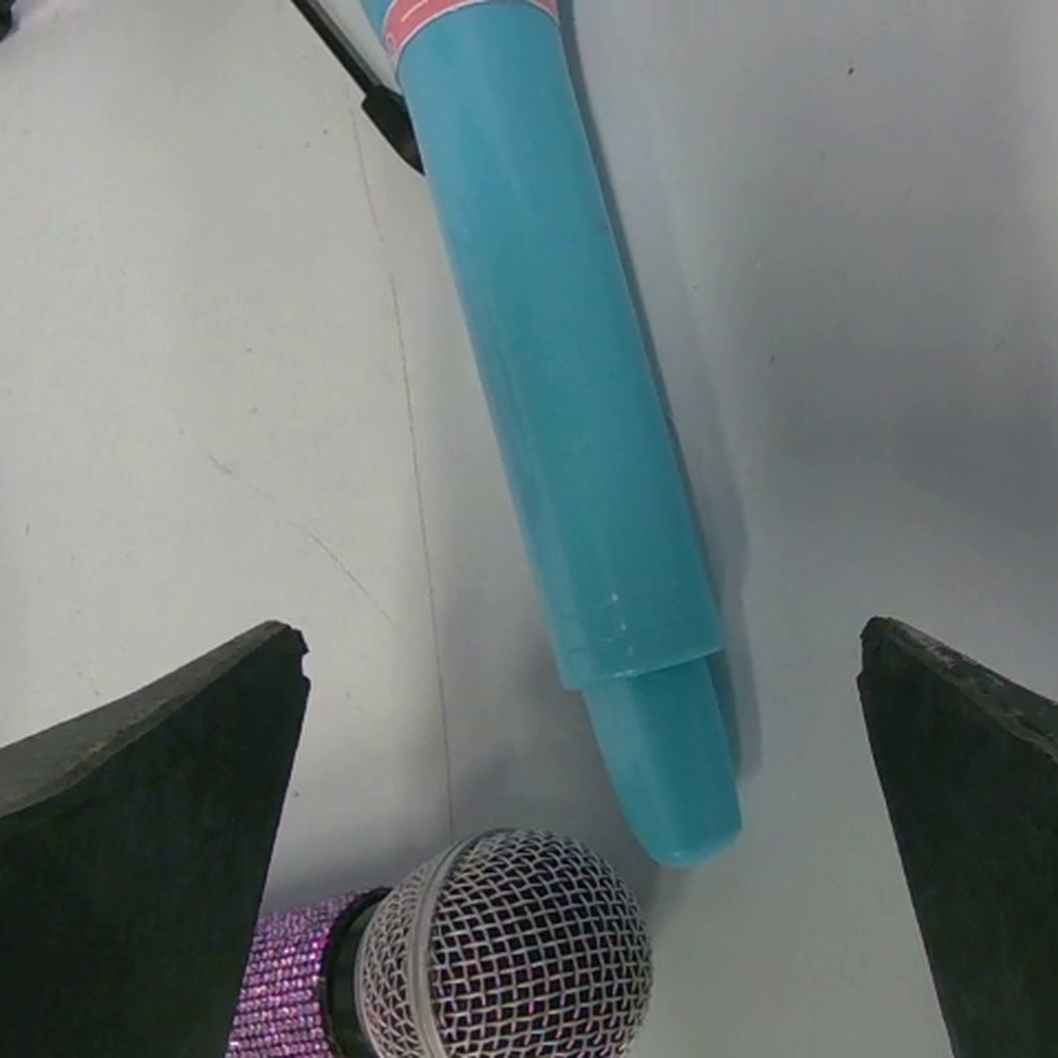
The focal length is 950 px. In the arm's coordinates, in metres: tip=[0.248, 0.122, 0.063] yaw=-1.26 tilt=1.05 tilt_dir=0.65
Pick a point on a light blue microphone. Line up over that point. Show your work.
Light blue microphone: at (477, 49)
Spot straight below the gripper: (648, 637)
Gap right in the image ≈ -0.030 m
Gap up in the image ≈ 0.112 m
Image right, in the arm's axes = (cos(yaw), sin(yaw)) = (cos(-1.26), sin(-1.26)) = (0.306, -0.952)
Image up, in the arm's axes = (-sin(yaw), cos(yaw)) = (0.952, 0.306)
Move = gap right × image right + gap up × image up = -0.030 × (0.306, -0.952) + 0.112 × (0.952, 0.306) = (0.097, 0.063) m
Goal = tip + move = (0.248, 0.122) + (0.097, 0.063) = (0.345, 0.185) m
Length of the move = √(0.097² + 0.063²) = 0.116 m
Lined up before moving (within 0.02 m)? 0.116 ≥ 0.02, so no
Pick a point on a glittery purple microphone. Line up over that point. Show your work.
Glittery purple microphone: at (483, 959)
Spot straight below the gripper: (648, 637)
Gap right in the image ≈ -0.023 m
Gap up in the image ≈ -0.056 m
Image right, in the arm's axes = (cos(yaw), sin(yaw)) = (cos(-1.26), sin(-1.26)) = (0.306, -0.952)
Image up, in the arm's axes = (-sin(yaw), cos(yaw)) = (0.952, 0.306)
Move = gap right × image right + gap up × image up = -0.023 × (0.306, -0.952) + (-0.056) × (0.952, 0.306) = (-0.060, 0.005) m
Goal = tip + move = (0.248, 0.122) + (-0.060, 0.005) = (0.188, 0.127) m
Length of the move = √((-0.060)² + 0.005²) = 0.060 m
Lined up before moving (within 0.02 m)? 0.060 ≥ 0.02, so no
